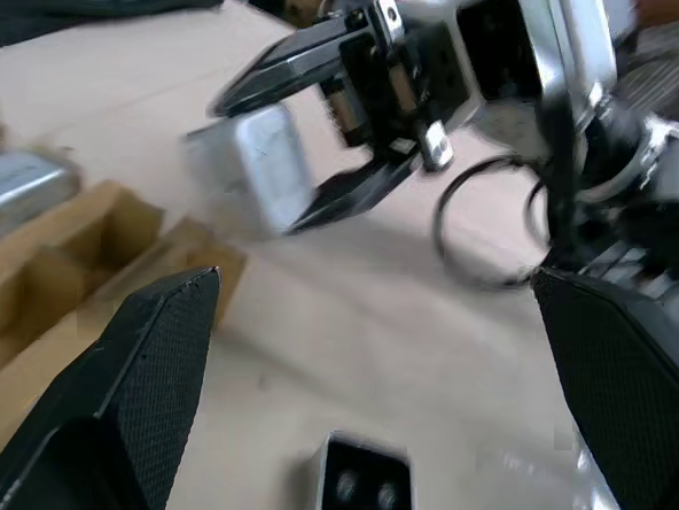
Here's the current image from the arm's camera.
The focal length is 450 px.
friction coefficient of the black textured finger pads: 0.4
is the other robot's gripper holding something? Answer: Yes, it has a whitish, partly clear item between its fingers.
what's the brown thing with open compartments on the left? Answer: It looks like an open cardboard box or tray with dividers.
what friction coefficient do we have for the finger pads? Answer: The finger pads' friction coefficient is 0.4.
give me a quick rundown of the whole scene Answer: A wrist camera looks down at a pale work surface, with its own two black textured fingers at the lower edges. Across from it, another robot gripper holds a whitish, partly see-through block-like item near a brown cardboard tray. A small dark-faced block with two round shiny spots sits at the bottom, and a black cable loops by the other arm.
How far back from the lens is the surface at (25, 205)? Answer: Its depth is about 185 mm.
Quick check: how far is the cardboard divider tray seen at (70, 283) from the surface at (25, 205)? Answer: That's roughly 45 mm.
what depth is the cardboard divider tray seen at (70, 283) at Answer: Roughly 170 mm from the viewpoint.
